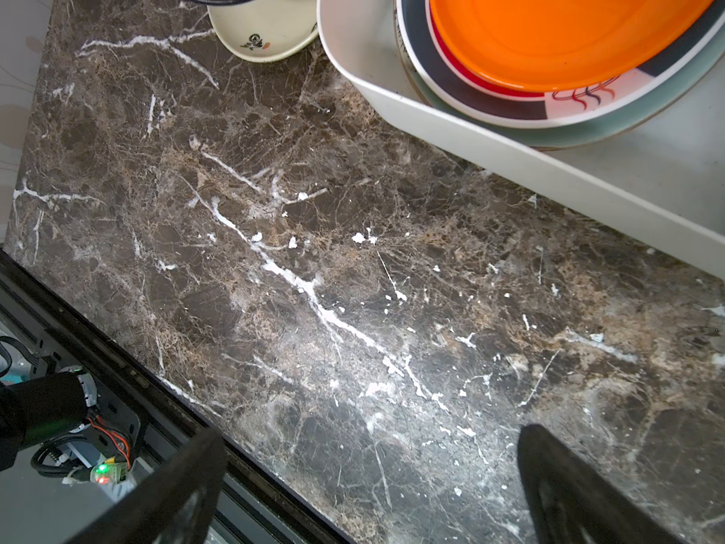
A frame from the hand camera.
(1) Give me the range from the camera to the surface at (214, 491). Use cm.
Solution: That's 9.3 cm.
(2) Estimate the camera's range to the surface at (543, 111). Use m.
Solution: Somewhere near 0.169 m.
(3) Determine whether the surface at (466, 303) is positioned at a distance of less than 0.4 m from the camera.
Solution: yes
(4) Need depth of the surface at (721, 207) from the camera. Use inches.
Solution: About 6.5 in.
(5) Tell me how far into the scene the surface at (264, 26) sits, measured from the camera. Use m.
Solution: Roughly 0.277 m.
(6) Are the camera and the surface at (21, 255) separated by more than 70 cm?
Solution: no
